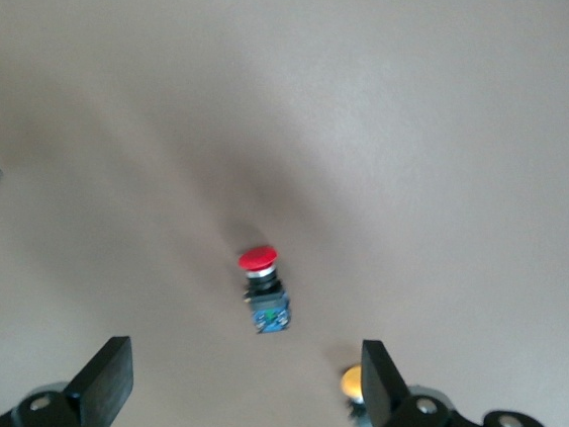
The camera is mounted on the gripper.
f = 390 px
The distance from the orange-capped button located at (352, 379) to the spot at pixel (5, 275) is 39 cm.
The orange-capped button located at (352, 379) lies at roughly 40 cm from the camera.
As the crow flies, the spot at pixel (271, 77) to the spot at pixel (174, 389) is 35 cm.
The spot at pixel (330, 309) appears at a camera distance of 41 cm.
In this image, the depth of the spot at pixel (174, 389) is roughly 44 cm.
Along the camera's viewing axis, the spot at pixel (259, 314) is 38 cm out.
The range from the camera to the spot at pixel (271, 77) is 36 cm.
